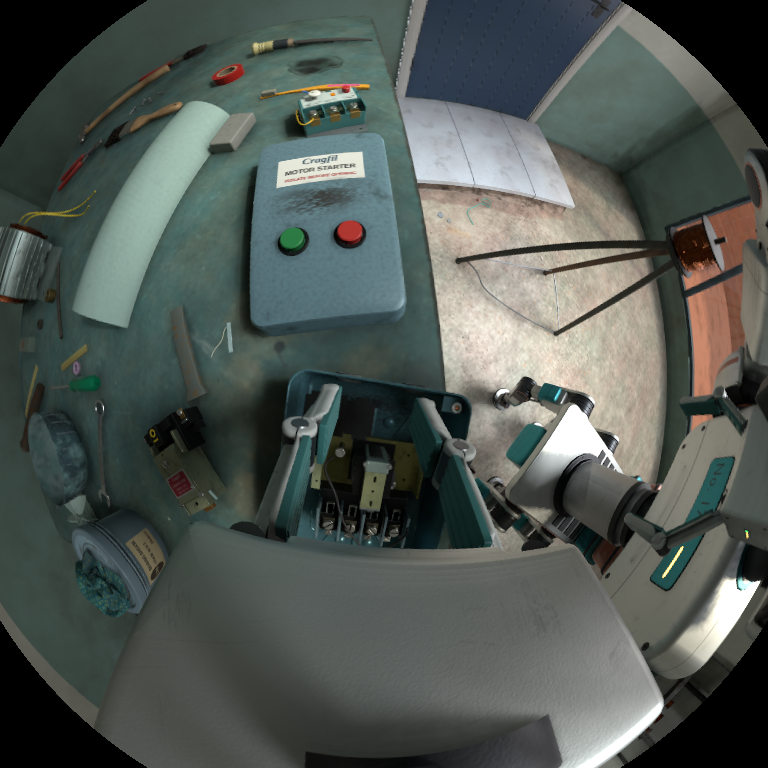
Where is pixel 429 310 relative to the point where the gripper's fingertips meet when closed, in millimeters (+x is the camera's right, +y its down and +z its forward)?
(51, -98, 100)

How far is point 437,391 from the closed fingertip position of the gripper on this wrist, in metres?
0.063

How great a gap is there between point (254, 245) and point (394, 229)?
13.2cm

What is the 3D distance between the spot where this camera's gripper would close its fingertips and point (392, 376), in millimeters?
105

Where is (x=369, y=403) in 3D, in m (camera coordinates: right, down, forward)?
(-0.014, 0.019, 0.257)

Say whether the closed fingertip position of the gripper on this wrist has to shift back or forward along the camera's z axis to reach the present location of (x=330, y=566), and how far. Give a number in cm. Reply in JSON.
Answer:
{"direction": "back", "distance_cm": 12.9}

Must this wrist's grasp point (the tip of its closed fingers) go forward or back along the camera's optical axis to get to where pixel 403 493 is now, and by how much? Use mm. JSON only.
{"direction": "forward", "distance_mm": 93}

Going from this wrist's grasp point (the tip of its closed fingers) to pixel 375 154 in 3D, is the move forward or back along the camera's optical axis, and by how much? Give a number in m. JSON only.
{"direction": "forward", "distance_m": 0.044}

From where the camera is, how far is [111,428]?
9.44 inches

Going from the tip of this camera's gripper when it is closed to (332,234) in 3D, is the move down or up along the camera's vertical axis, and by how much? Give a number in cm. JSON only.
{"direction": "up", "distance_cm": 15.8}

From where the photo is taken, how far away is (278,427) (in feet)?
0.865

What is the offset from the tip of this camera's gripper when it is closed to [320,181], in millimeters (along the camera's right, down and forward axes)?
(-59, -224, 42)

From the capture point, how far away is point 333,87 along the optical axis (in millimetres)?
230

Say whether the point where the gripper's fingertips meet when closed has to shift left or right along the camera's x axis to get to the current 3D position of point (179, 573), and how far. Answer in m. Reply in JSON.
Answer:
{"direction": "left", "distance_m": 0.031}

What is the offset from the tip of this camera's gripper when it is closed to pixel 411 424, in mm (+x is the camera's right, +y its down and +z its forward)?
(24, 6, 17)

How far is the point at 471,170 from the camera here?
0.952 metres

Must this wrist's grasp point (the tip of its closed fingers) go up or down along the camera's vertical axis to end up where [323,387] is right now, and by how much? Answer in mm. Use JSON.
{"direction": "up", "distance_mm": 20}

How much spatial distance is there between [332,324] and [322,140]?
8.53 inches

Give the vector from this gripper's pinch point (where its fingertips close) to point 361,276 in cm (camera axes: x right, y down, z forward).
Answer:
(-1.5, -11.6, 5.2)

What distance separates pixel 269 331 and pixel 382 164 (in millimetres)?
208
